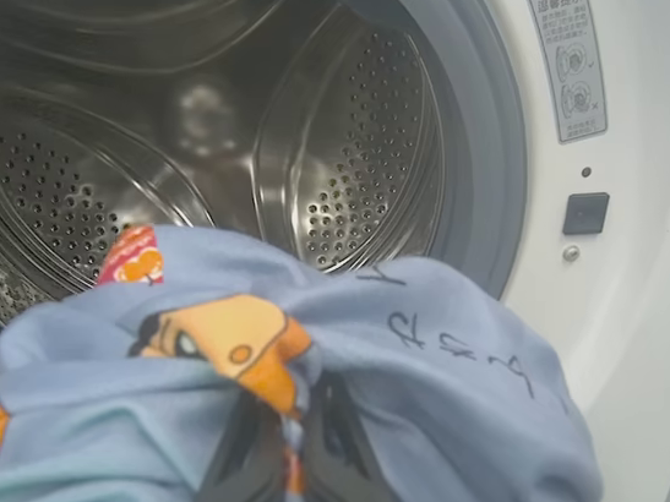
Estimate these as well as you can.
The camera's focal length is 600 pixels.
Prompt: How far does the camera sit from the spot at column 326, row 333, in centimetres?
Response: 9.1 centimetres

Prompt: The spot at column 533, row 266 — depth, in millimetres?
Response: 324 millimetres

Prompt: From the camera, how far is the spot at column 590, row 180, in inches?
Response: 12.2 inches

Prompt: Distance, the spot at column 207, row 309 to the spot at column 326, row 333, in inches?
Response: 0.7 inches

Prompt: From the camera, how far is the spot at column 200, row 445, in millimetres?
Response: 80 millimetres

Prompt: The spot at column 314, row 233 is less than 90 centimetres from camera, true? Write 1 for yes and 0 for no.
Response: 1

